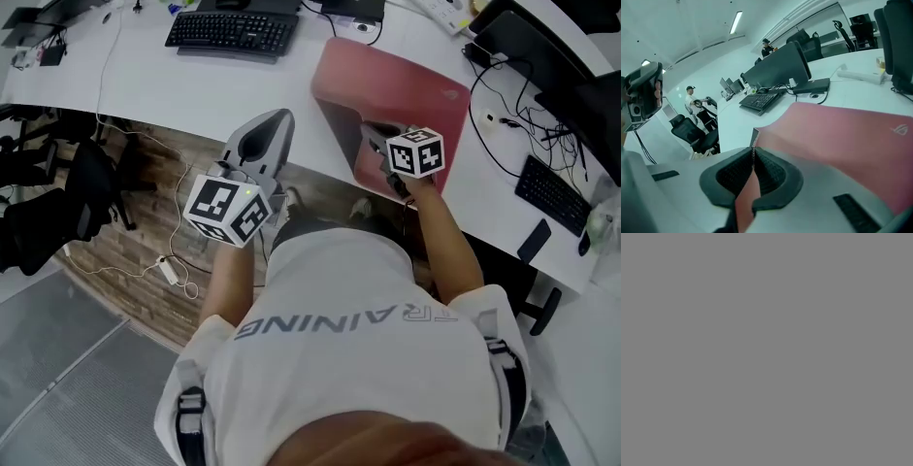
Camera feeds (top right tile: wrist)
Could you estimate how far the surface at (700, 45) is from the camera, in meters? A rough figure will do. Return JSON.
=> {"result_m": 2.04}
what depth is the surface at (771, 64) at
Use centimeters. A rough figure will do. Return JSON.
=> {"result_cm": 52}
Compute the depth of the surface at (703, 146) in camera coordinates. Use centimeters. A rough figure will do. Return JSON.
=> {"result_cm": 112}
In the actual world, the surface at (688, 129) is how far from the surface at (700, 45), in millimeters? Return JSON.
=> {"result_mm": 3554}
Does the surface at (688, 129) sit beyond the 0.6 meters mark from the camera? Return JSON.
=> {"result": true}
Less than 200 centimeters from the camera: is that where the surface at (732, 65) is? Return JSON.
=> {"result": false}
